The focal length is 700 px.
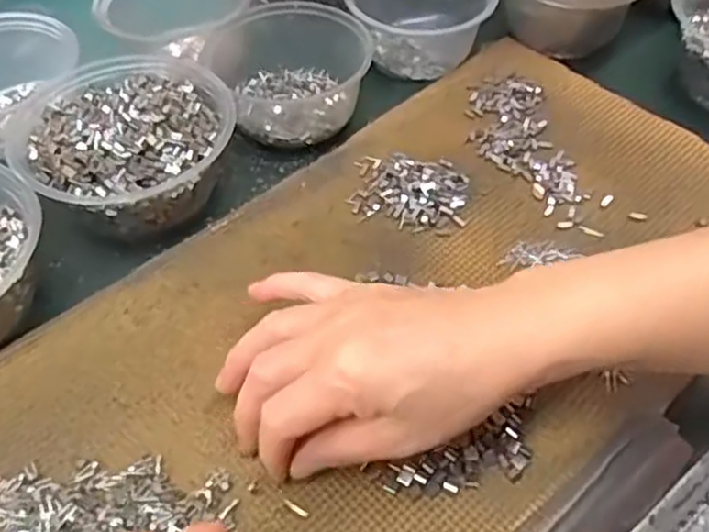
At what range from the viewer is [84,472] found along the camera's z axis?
0.343 m

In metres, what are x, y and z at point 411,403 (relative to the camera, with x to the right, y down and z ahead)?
(0.023, 0.057, 0.293)

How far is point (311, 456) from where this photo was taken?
0.320 m

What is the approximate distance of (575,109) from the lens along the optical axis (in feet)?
1.684

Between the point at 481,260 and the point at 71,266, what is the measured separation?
255 mm

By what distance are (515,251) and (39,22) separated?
1.217 ft

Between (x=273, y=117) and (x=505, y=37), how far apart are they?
0.212 meters

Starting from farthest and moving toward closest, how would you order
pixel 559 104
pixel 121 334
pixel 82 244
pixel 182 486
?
pixel 559 104, pixel 82 244, pixel 121 334, pixel 182 486

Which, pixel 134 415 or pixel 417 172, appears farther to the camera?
pixel 417 172

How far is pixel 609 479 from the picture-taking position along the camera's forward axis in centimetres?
33.8

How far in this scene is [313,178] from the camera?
47.6cm

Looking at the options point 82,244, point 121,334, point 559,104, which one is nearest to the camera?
point 121,334

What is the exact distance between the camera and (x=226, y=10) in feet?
1.875

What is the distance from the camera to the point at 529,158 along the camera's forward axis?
1.567 ft

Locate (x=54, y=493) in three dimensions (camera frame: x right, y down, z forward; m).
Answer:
(-0.143, 0.109, 0.335)

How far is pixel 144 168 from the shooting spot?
1.361 ft

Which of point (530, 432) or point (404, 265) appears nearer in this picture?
point (530, 432)

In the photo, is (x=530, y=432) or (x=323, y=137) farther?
(x=323, y=137)

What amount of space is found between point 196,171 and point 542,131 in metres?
0.238

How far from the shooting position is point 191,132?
1.428 ft

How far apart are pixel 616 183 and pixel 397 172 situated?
0.142 m

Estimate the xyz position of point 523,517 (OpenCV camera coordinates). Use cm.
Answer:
(7.8, 11.7, 32.9)

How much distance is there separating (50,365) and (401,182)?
0.238m
